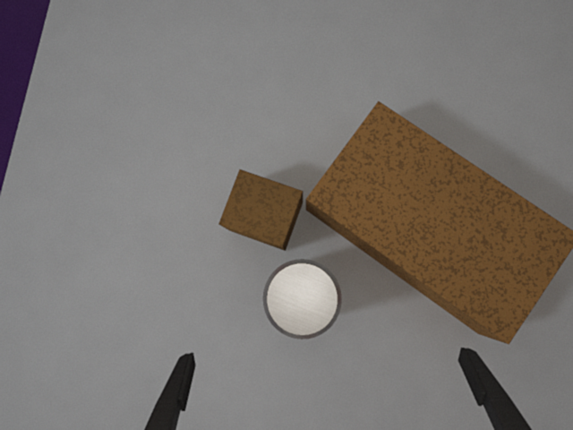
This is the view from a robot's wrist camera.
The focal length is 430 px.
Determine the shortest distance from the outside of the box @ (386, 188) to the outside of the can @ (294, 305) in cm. 4.4 cm
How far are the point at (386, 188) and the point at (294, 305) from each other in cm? 14.7 cm
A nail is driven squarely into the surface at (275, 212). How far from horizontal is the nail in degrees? 90 deg
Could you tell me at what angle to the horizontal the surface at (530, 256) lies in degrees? 0 deg
